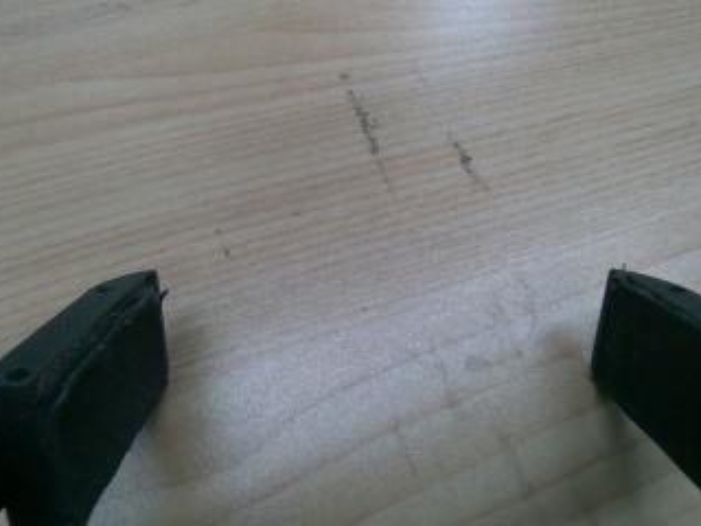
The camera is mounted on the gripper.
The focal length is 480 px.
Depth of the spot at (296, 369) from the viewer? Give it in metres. About 0.100 m.
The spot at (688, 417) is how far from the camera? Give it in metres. About 0.071 m.
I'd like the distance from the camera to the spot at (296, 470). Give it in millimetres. About 92 mm.
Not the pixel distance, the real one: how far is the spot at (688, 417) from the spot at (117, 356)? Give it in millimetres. About 84 mm.
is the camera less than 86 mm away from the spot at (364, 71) No.
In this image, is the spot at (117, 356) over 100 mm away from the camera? No.
